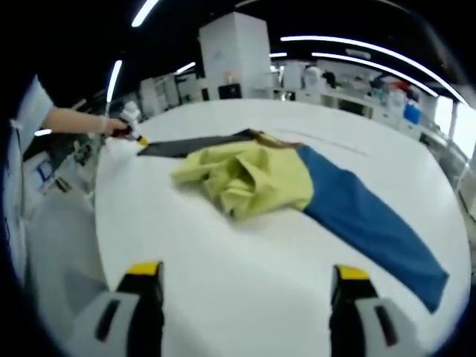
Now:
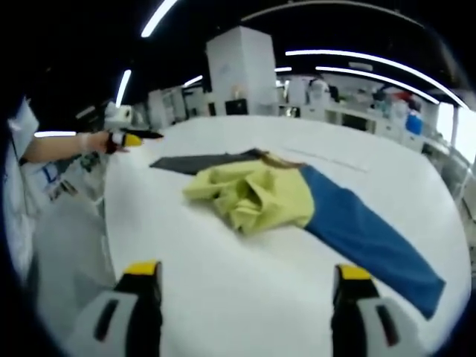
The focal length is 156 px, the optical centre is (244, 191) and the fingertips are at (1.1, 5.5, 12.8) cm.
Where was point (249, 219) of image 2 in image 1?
[242, 201]
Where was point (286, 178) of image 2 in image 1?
[282, 158]
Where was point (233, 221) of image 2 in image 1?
[224, 203]
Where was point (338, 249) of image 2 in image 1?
[340, 234]
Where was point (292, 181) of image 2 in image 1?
[288, 161]
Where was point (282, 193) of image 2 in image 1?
[277, 173]
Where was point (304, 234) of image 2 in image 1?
[303, 218]
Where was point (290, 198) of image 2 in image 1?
[286, 178]
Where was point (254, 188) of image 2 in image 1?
[246, 167]
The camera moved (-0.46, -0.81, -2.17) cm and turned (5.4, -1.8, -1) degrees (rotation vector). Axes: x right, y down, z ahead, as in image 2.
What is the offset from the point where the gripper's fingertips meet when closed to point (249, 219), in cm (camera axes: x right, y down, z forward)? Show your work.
Match in image 1: (242, 201)
Lens distortion: small
With the camera's turn undone = (242, 201) rotated by (-5.4, 1.8, 1) degrees = (247, 216)
Parallax in y = 216 - 219 = -3 px, too small to triangulate
Depth: about 21.8 cm
Right of the camera = (x - centre x) * depth / focal length = (249 - 244) * 21.8 / 156 = 0.7 cm
Down from the camera = (y - centre y) * depth / focal length = (219 - 191) * 21.8 / 156 = 3.9 cm
Offset = (right, down, depth) - fingertips = (0.7, 3.9, 21.8) - (1.1, 5.5, 12.8) = (-0.4, -1.6, 9.0) cm
Is that point where the fingertips would close? no
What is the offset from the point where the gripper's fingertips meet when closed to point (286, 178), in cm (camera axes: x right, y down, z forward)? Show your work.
Match in image 1: (282, 158)
Lens distortion: small
With the camera's turn undone = (282, 158) rotated by (-5.4, 1.8, 1) degrees = (287, 174)
Parallax in y = 174 - 178 = -4 px, too small to triangulate
Depth: about 33.7 cm
Right of the camera = (x - centre x) * depth / focal length = (286 - 244) * 33.7 / 156 = 9.1 cm
Down from the camera = (y - centre y) * depth / focal length = (178 - 191) * 33.7 / 156 = -2.8 cm
Offset = (right, down, depth) - fingertips = (9.1, -2.8, 33.7) - (1.1, 5.5, 12.8) = (8.0, -8.3, 20.9) cm
Is that point where the fingertips would close? no
